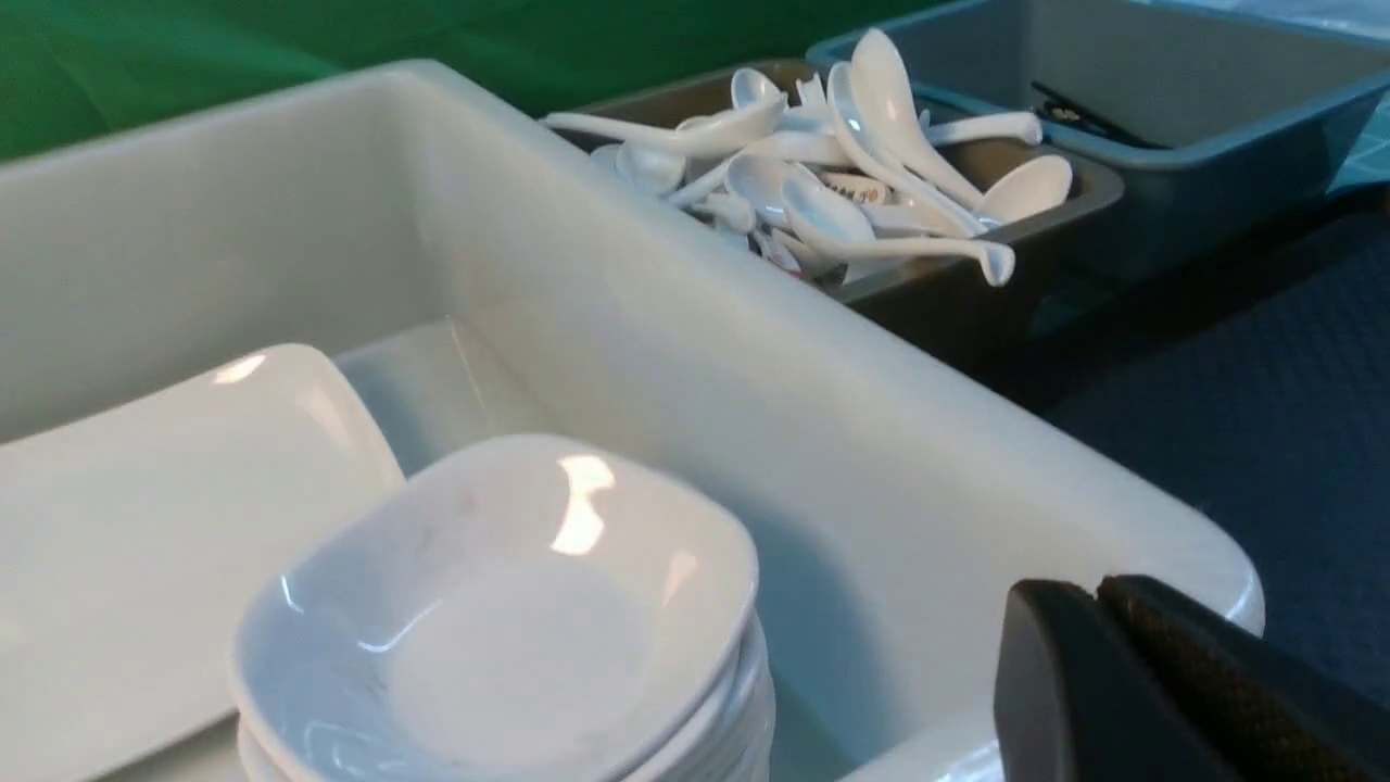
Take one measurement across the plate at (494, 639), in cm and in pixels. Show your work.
Real size ≈ 12.9 cm
Edges: (250, 608), (750, 608)
Apparent size = 750 − 250 = 500 px
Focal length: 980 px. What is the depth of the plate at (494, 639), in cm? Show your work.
Distance from the camera = focal length × real size ÷ apparent size = 980 × 12.9 ÷ 500 = 25.3 cm
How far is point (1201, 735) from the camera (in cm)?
8.8
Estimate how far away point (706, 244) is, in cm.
31.5
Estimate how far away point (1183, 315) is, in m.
0.506
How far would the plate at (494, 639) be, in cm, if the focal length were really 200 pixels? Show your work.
Distance from the camera = focal length × real size ÷ apparent size = 200 × 12.9 ÷ 500 = 5.2 cm
